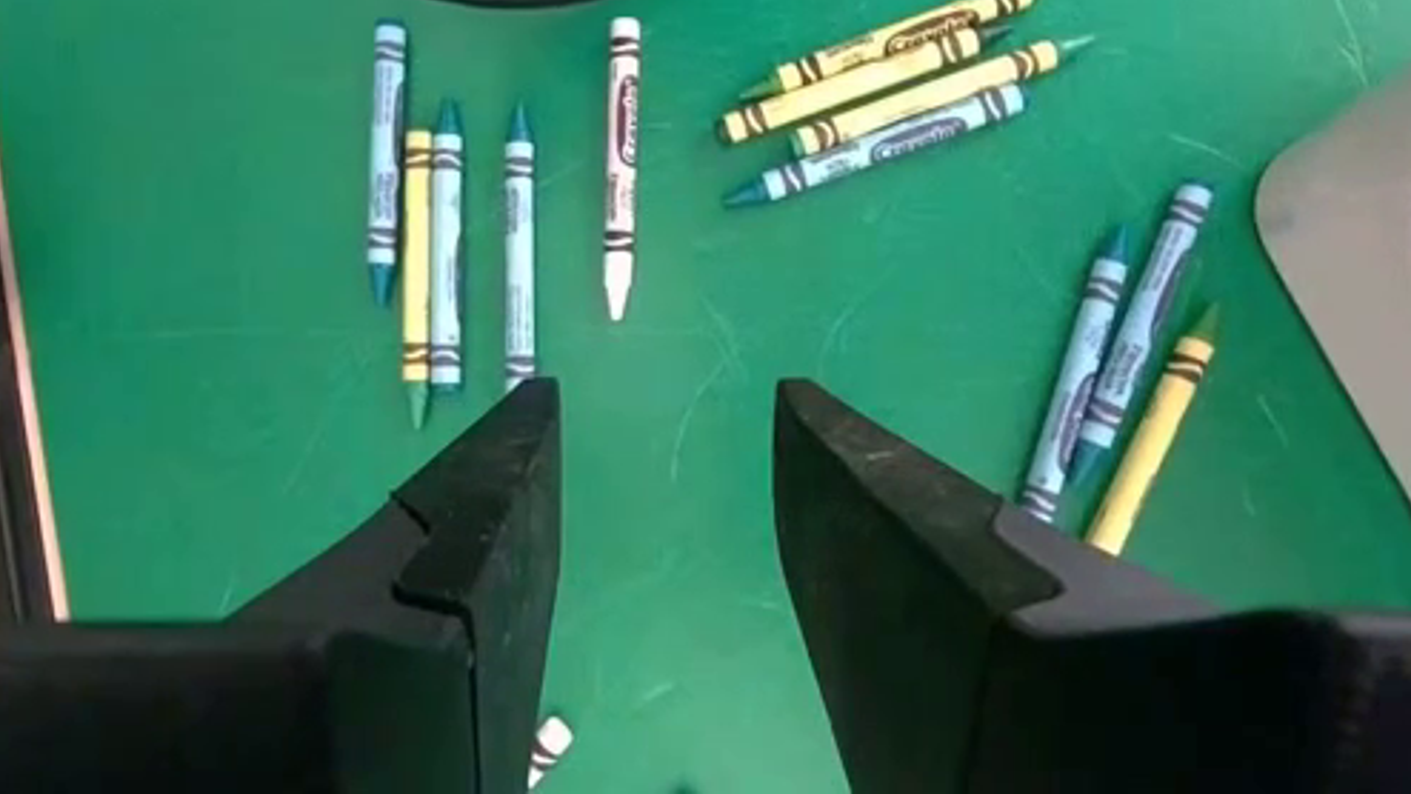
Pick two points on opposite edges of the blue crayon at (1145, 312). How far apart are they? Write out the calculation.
Actual span ≈ 9.0 cm
Edges: (1075, 485), (1199, 184)
Span in pixels = √((1199 − 1075)² + (485 − 184)²) = 326 px
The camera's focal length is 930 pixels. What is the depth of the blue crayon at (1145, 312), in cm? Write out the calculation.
Depth = focal length × actual span / span in pixels = 930 × 9.0 / 326 = 25.7 cm
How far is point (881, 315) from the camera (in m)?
0.27
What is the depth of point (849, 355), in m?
0.27
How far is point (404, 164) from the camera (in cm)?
29.4
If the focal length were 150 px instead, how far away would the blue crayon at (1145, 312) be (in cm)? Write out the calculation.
Depth = focal length × actual span / span in pixels = 150 × 9.0 / 326 = 4.1 cm
